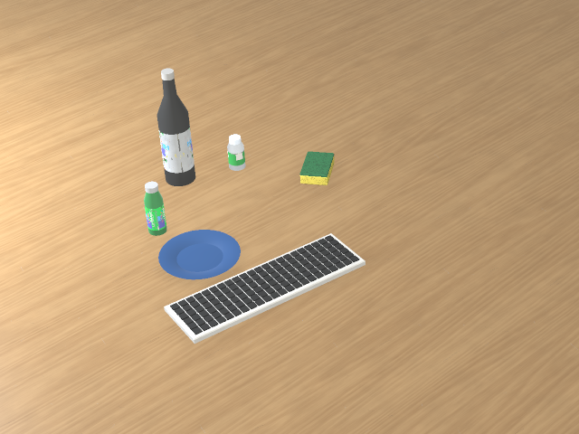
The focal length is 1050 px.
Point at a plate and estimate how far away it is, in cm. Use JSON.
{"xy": [199, 254], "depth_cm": 238.2}
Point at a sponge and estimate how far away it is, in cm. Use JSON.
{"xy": [317, 168], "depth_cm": 260.3}
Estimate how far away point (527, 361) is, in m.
2.059
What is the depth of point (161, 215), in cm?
243.0
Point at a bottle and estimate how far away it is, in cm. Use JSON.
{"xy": [175, 135], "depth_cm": 253.5}
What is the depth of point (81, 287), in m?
2.312
